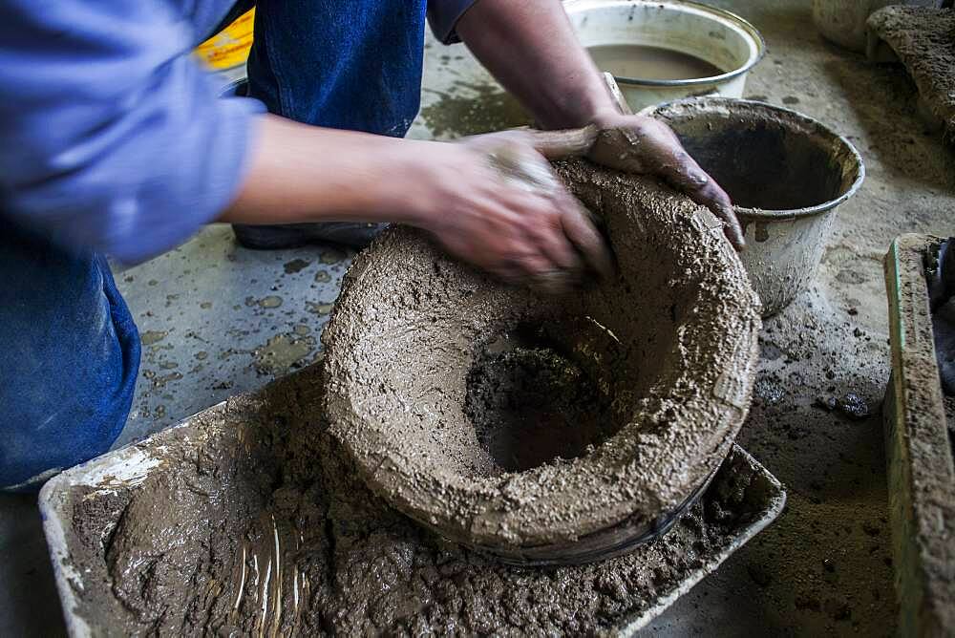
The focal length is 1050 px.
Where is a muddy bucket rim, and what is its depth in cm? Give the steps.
Pixel: (786, 119)
Opposite edges: (648, 106), (857, 190)
Apparent size = √((857 - 648)² + (190 - 106)²) = 225 px
Real size ≈ 23.2 cm
Depth = focal length · real size / apparent size = 1050 · 23.2 / 225 = 108.3 cm
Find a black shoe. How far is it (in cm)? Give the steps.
Pixel: (307, 235)
Opposite edges: (236, 237), (383, 229)
Apparent size = √((383 - 236)² + (237 - 229)²) = 147 px
Real size ≈ 18.0 cm
Depth = focal length · real size / apparent size = 1050 · 18.0 / 147 = 128.6 cm
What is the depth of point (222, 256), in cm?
130.9
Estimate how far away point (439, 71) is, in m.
1.65
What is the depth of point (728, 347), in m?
0.75
